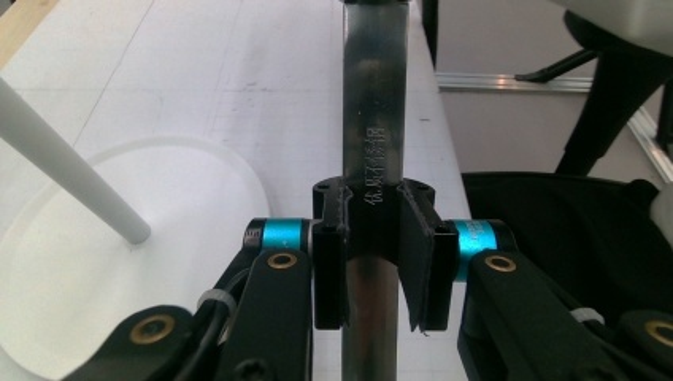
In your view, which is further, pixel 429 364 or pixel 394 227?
pixel 429 364

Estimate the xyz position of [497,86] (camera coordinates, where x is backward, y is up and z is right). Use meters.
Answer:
(-1.263, 0.383, 0.593)

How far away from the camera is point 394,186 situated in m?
0.096

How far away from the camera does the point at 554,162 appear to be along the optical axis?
42.73 inches

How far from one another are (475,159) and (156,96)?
3.138 feet

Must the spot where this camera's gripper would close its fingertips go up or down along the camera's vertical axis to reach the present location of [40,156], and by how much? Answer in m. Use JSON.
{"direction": "up", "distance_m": 0.025}

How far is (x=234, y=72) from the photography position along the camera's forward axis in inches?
15.62

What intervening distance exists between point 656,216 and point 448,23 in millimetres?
1348

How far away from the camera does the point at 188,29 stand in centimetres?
44.2

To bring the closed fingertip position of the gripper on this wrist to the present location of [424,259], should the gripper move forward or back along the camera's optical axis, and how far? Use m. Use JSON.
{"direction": "back", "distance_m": 0.040}

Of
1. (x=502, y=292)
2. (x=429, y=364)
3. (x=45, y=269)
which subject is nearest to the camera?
(x=502, y=292)

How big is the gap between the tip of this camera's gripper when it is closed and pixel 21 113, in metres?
0.171

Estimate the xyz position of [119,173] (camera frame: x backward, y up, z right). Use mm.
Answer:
(-305, 15, -193)

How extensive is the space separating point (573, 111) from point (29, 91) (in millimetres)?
1453

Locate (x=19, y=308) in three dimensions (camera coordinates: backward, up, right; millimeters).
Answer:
(-240, -83, -222)

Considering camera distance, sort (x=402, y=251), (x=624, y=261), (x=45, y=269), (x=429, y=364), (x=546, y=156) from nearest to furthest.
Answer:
1. (x=402, y=251)
2. (x=429, y=364)
3. (x=45, y=269)
4. (x=624, y=261)
5. (x=546, y=156)

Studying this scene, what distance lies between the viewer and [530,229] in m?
0.401

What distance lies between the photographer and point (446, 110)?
1208 mm

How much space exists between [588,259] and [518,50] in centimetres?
129.7

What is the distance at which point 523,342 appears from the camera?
1.98 inches

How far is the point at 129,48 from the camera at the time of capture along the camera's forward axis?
0.418m

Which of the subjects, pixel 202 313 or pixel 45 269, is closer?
pixel 202 313

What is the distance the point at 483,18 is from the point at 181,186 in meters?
1.636

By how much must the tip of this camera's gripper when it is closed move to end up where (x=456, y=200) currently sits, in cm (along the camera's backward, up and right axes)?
(-19.2, -0.2, 9.7)

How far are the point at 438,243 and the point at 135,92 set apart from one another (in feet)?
1.335

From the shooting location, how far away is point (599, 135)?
486 millimetres

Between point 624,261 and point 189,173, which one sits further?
point 624,261
